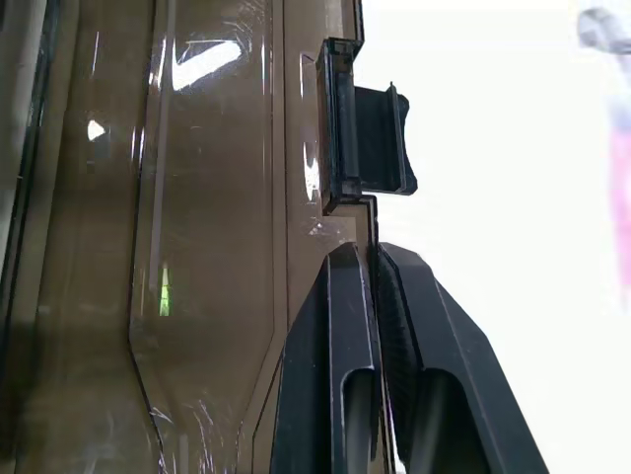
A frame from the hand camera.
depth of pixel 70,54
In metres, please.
0.115 m.

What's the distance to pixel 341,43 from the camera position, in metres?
0.113 m.

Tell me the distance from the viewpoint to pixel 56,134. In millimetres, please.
110 mm.

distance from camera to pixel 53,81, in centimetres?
11.2 cm.

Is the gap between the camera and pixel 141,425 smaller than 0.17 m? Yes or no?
Yes.

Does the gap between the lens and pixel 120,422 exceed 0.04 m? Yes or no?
Yes.

